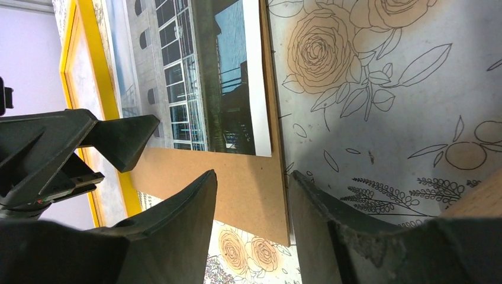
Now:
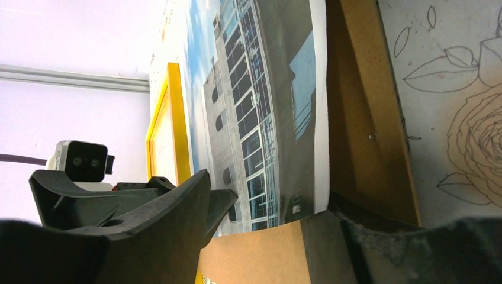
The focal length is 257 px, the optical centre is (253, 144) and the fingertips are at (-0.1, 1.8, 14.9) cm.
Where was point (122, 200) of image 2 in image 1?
[49, 121]
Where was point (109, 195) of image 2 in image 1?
[32, 118]
